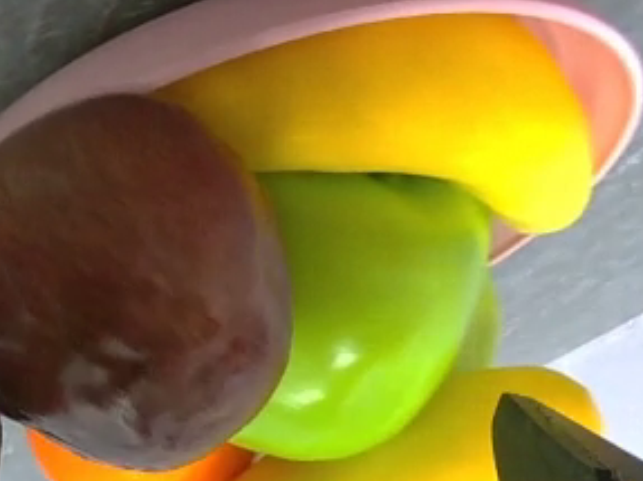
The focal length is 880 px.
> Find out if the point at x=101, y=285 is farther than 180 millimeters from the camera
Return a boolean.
False
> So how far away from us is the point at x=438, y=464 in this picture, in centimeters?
The depth is 20.8 centimeters.
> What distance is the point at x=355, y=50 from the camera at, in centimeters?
It's 15.6 centimeters away.
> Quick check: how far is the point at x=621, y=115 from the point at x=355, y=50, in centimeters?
Just about 10.0 centimeters.
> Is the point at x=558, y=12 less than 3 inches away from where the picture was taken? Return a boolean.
False
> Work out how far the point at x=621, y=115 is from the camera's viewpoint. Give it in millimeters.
Depth: 228 millimeters.
